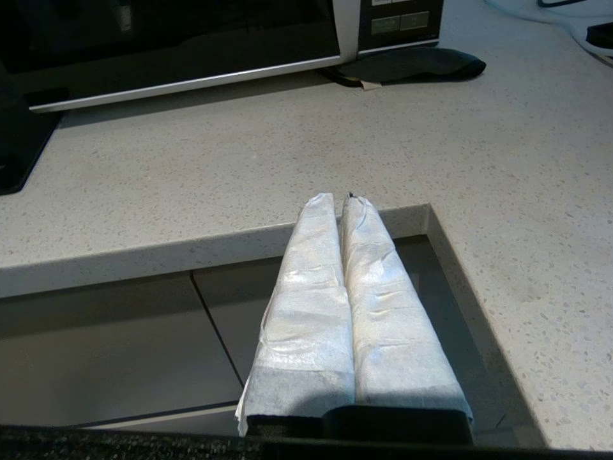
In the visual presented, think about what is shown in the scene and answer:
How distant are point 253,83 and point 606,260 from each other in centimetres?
41.4

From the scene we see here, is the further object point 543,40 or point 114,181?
point 543,40

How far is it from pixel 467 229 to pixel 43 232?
362 mm

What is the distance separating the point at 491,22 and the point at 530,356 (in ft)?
1.668

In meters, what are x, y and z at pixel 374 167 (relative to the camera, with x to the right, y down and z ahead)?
(0.062, -0.058, 0.382)

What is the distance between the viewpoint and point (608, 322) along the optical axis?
26.0 cm

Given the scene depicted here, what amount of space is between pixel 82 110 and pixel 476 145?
1.507 ft

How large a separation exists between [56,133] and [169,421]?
0.433 m

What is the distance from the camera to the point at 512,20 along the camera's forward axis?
0.575 m

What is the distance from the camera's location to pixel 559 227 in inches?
12.47

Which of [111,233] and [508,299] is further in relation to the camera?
[111,233]

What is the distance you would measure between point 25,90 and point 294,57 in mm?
295

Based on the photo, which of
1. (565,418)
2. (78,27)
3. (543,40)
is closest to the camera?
(565,418)

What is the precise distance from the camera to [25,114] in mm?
503

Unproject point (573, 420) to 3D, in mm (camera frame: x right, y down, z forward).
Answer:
(144, 103, 223)

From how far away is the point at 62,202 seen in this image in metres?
0.384

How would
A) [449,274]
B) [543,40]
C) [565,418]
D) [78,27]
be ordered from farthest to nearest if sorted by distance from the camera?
1. [543,40]
2. [78,27]
3. [449,274]
4. [565,418]

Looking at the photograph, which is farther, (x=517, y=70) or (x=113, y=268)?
(x=517, y=70)

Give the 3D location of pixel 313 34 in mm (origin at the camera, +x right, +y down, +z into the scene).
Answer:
(6, -214, 451)

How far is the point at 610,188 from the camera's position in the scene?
34.0 cm

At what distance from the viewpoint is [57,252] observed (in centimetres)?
34.0

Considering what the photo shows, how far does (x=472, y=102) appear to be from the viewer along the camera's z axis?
44.1cm

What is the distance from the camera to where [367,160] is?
39.1 cm
